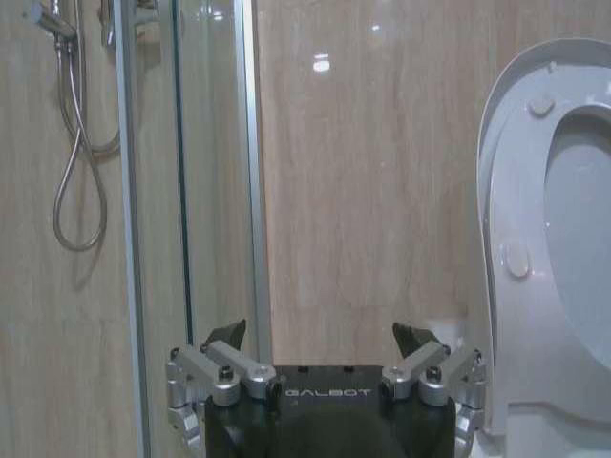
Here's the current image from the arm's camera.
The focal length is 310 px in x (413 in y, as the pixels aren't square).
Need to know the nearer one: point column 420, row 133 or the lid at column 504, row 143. Of point column 420, row 133 and the lid at column 504, row 143, the shallower in depth is the lid at column 504, row 143.
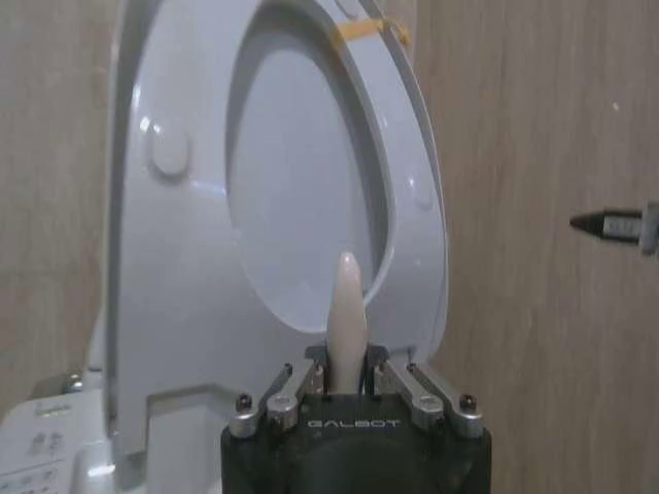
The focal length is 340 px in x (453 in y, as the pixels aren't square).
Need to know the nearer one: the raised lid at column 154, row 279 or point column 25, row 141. Of the raised lid at column 154, row 279 and point column 25, row 141, the shallower in depth is the raised lid at column 154, row 279.
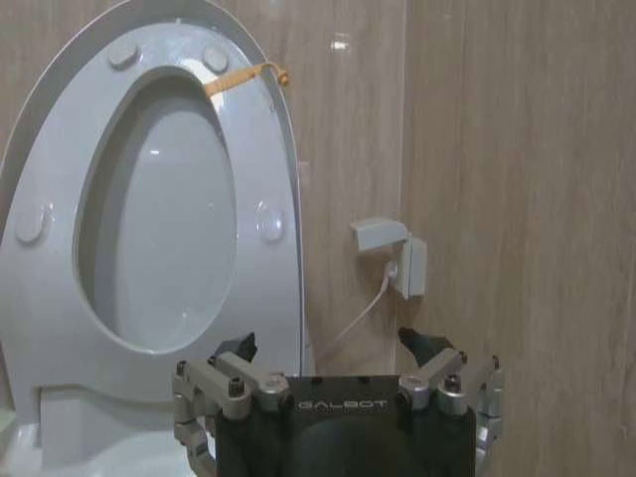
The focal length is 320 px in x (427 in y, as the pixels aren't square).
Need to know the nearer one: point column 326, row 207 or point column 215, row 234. Of point column 326, row 207 and point column 215, row 234, the shallower in depth is point column 215, row 234.
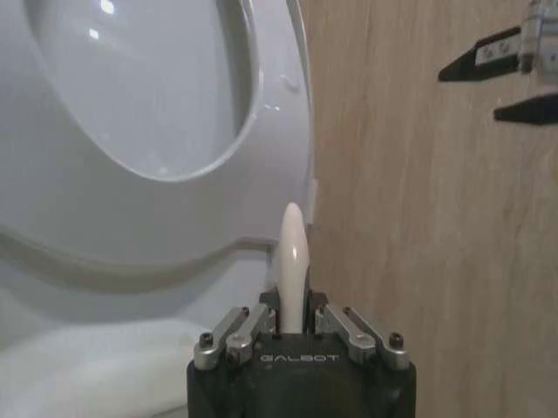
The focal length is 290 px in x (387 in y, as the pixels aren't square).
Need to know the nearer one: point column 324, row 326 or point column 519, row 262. Of point column 324, row 326 and point column 519, row 262, the shallower in depth is point column 324, row 326.
